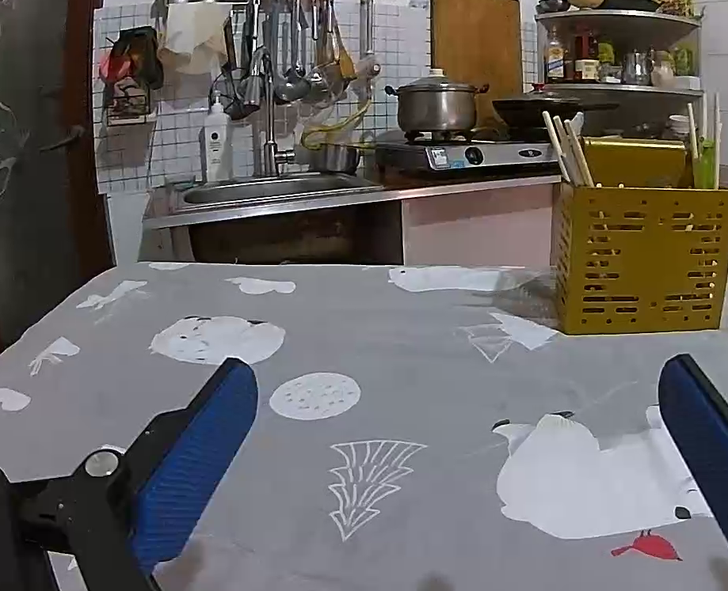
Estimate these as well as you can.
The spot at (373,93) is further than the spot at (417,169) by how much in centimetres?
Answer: 30
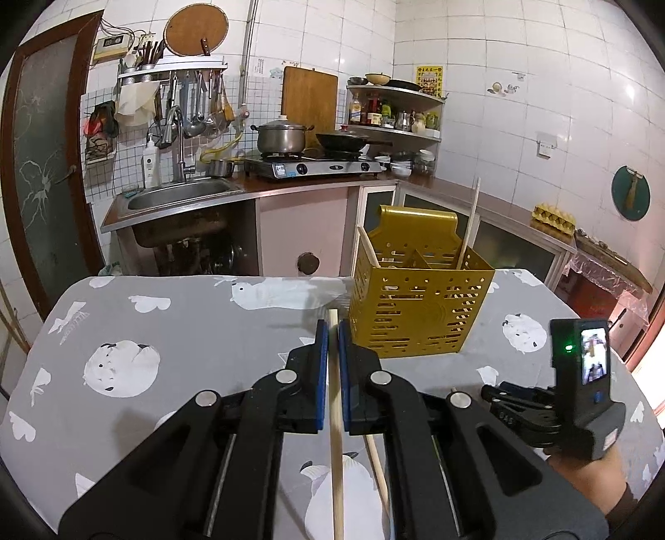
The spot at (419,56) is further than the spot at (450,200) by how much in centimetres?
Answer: 27
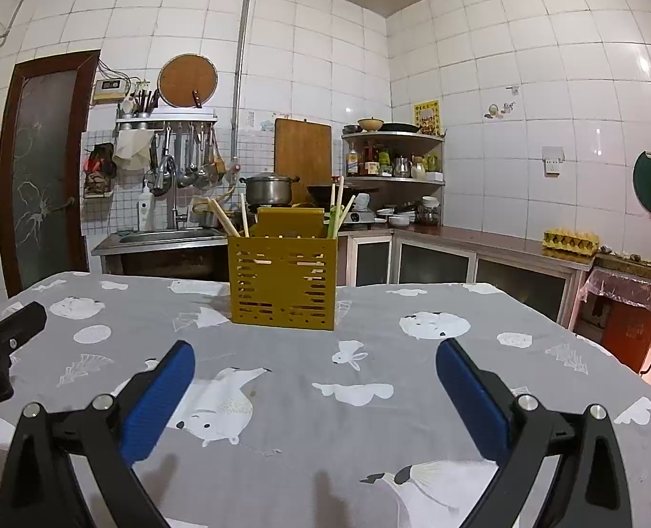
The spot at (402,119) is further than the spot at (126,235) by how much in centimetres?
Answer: 98
